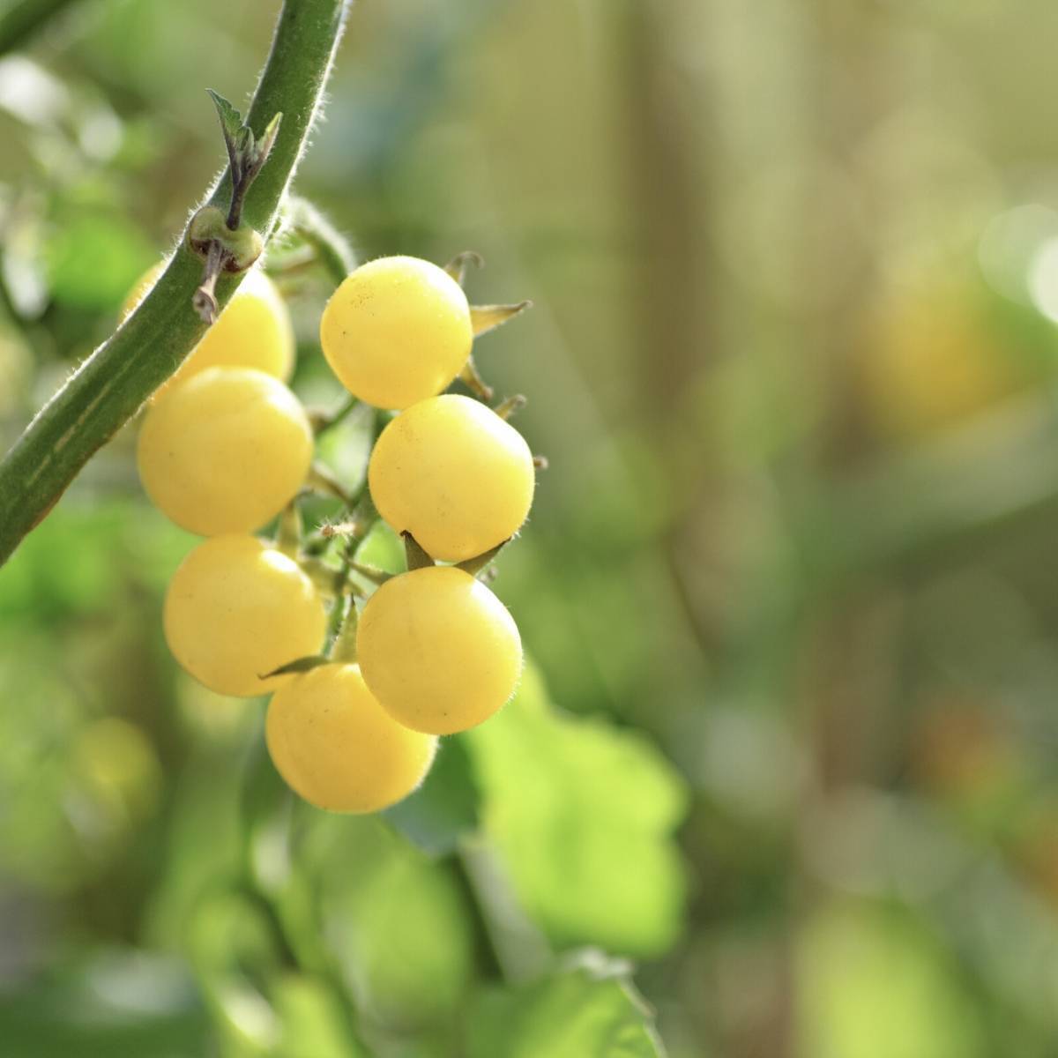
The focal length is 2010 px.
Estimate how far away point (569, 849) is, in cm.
32.5
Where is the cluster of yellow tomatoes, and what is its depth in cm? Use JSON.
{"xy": [413, 486], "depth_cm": 20.5}
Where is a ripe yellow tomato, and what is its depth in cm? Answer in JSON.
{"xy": [226, 450], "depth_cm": 22.2}
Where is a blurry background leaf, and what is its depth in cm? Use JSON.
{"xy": [582, 824], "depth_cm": 32.4}
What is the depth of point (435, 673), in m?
0.202
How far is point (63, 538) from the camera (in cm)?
32.7
